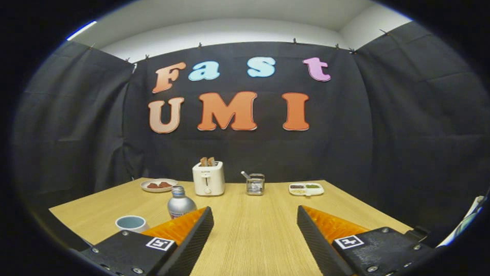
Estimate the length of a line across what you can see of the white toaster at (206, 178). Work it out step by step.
Physical size: about 15.0 cm
Edges: (193, 180), (224, 177)
Size in pixels = sqrt((224 - 193)^2 + (180 - 177)^2) = 31 px
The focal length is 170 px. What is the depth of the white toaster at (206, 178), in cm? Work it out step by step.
Distance = focal length * physical size / size in pixels = 170 * 15.0 / 31 = 82.3 cm
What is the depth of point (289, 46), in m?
0.927
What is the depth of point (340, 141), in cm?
89.6
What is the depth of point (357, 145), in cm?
87.7
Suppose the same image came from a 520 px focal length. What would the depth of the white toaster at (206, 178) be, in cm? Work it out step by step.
Distance = focal length * physical size / size in pixels = 520 * 15.0 / 31 = 251.6 cm
